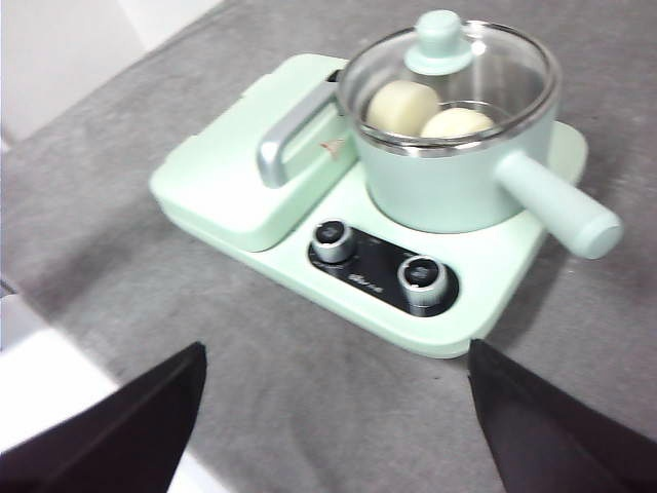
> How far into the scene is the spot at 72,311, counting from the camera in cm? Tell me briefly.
Around 49.5 cm.
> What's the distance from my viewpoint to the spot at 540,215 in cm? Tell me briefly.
Its depth is about 29.4 cm.
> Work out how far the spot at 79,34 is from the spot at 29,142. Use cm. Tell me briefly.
~77.4 cm
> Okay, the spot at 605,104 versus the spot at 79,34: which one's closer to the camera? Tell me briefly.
The spot at 605,104, it seems.
